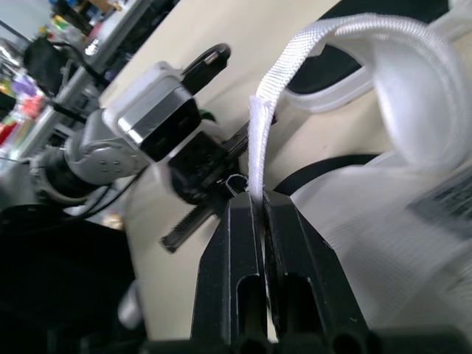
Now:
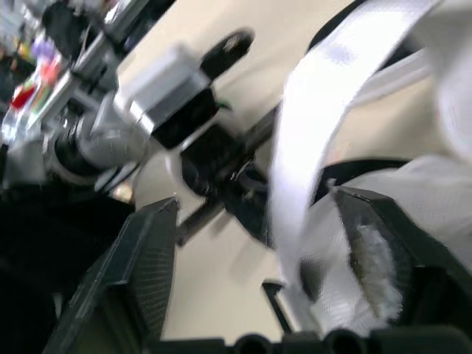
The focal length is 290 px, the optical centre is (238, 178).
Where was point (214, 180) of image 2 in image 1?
[201, 186]
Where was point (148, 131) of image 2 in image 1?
[136, 146]
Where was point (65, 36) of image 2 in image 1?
[45, 72]
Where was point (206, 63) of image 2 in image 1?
[188, 77]
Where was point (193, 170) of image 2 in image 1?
[182, 179]
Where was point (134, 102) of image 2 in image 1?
[121, 118]
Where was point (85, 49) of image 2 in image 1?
[65, 84]
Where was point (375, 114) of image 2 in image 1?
[345, 117]
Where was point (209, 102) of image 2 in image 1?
[193, 112]
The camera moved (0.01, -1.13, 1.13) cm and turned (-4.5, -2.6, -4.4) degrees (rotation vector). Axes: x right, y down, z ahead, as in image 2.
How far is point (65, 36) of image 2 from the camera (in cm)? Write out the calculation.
Match in image 1: (45, 72)
Lens distortion: small
Without the rotation = (45, 72) rotated by (4.5, 2.6, 4.4) degrees = (67, 35)
Parallax in x = 67 − 65 = 2 px, too small to triangulate
Depth by eye ≈ 113.9 cm
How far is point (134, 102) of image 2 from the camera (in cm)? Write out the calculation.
Match in image 1: (121, 118)
Lens distortion: small
Without the rotation = (121, 118) rotated by (4.5, 2.6, 4.4) degrees = (140, 87)
Parallax in y = 87 − 102 = -15 px
Pixels from centre = 87 − 178 = -91 px
Depth = (focal length × move down − pixels from centre × move ahead) / parallax = (290 × (-1.13) − (-91) × 1.13) / (-15) = (-327.7 − (-102.83)) / (-15) = -224.87 / (-15) = 15.0 cm
